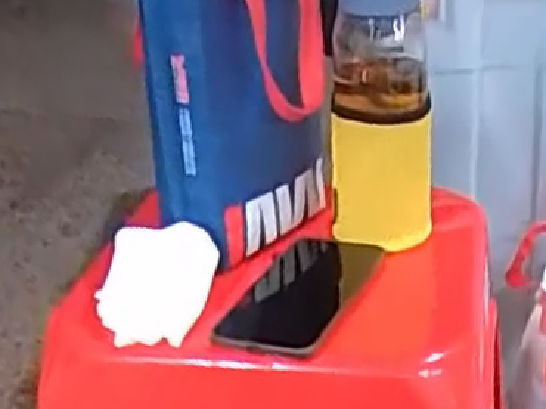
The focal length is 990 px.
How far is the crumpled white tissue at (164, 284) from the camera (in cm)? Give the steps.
Edges: (94, 295), (209, 295)
Real size ≈ 8.3 cm
Apparent size = 209 − 94 = 115 px
Depth = focal length × real size ÷ apparent size = 990 × 8.3 ÷ 115 = 71.5 cm
